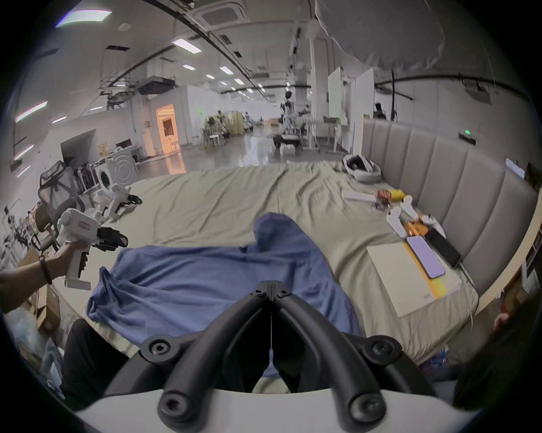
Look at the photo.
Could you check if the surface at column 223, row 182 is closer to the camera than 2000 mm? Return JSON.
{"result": true}
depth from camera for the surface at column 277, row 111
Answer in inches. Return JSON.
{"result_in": 240.4}
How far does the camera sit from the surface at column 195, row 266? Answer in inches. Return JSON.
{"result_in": 14.4}
